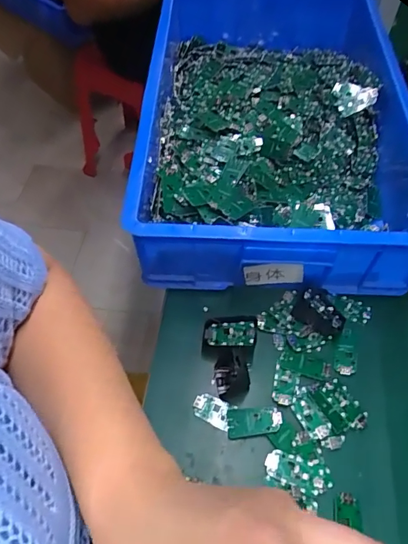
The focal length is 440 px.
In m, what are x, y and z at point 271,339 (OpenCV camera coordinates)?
(0.091, 0.090, 0.593)

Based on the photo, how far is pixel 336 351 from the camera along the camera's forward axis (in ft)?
1.898

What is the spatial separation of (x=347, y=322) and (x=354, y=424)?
139mm

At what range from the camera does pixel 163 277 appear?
62.1 centimetres

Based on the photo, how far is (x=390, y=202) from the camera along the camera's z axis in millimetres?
703

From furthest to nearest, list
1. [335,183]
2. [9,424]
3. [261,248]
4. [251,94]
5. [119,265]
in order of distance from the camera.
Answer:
[119,265] → [251,94] → [335,183] → [261,248] → [9,424]

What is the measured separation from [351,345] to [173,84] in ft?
1.911

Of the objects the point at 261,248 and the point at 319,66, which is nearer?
the point at 261,248

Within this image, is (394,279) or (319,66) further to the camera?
(319,66)

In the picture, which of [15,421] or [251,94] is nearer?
[15,421]

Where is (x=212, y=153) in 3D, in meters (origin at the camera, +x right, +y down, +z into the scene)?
(0.014, -0.190, 0.695)

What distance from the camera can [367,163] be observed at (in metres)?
0.724

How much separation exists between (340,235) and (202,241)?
6.35 inches

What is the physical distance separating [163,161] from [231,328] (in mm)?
266

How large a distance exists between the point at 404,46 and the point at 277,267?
72.5 cm

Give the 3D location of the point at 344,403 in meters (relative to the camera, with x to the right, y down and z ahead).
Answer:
(0.173, 0.162, 0.544)

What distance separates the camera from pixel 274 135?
0.715 m

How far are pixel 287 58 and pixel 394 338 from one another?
62.0cm

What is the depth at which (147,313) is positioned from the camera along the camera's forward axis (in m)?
1.545

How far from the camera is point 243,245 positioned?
0.524 metres

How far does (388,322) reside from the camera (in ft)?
1.973

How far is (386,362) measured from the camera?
1.866 feet

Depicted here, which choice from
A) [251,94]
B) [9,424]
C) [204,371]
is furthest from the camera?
[251,94]
